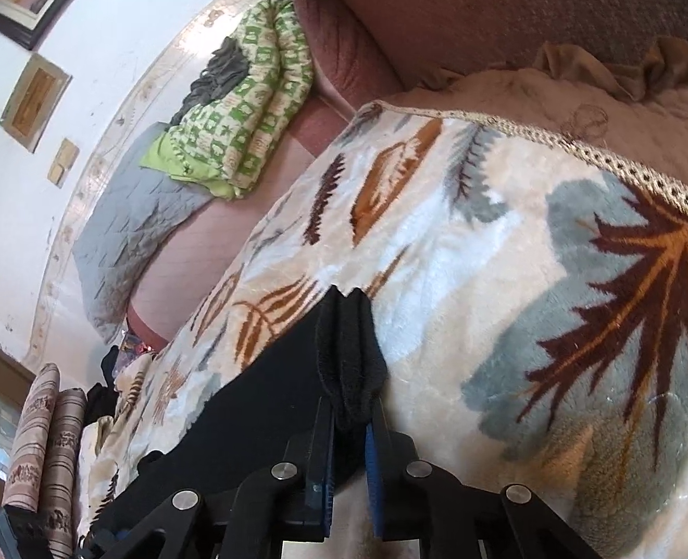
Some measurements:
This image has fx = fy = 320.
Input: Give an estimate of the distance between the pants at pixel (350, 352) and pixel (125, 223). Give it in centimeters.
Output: 78.4 centimeters.
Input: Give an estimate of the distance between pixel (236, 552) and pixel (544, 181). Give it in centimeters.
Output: 18.7 centimeters.
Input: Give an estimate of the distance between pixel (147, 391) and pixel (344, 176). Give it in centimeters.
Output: 61.9 centimeters.
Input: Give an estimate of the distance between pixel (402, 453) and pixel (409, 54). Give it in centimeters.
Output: 61.9 centimeters.
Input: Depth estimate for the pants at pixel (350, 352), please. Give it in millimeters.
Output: 148 millimeters.
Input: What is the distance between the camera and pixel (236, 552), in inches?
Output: 1.7 inches.
